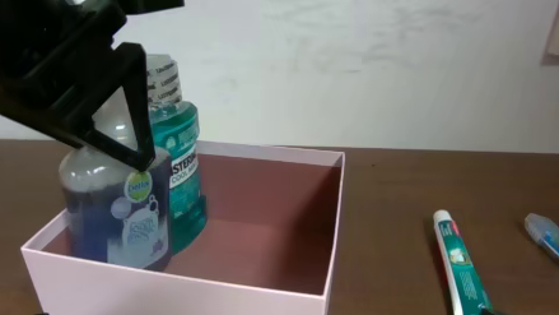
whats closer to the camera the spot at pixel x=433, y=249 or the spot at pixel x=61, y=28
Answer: the spot at pixel x=61, y=28
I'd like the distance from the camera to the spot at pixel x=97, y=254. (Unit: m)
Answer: 0.269 meters
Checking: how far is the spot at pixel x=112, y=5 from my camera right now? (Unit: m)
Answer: 0.211 meters
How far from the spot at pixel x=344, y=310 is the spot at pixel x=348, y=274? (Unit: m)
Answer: 0.046 meters
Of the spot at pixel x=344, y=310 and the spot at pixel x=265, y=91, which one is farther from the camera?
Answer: the spot at pixel x=265, y=91
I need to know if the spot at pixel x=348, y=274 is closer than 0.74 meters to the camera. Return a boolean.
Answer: true
